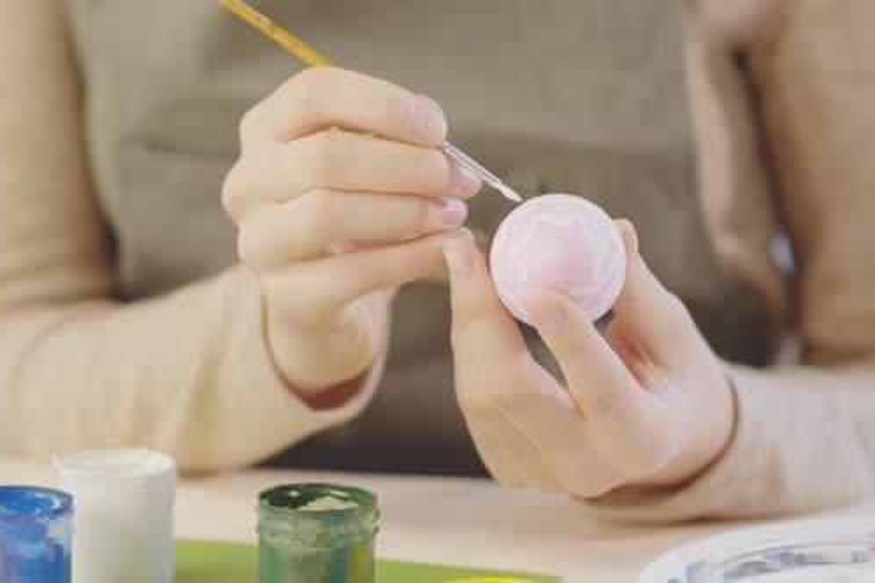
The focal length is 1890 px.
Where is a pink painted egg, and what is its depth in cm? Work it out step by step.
Pixel: (559, 255)
Edge pixels: (491, 250), (626, 259)
Apparent size = sqrt((626 - 491)^2 + (259 - 250)^2) = 135 px
Actual size: about 4.4 cm
Distance = focal length * actual size / apparent size = 1890 * 4.4 / 135 = 61.6 cm
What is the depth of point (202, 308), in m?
0.79
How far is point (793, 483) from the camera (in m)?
0.74
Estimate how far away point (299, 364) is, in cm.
74.7
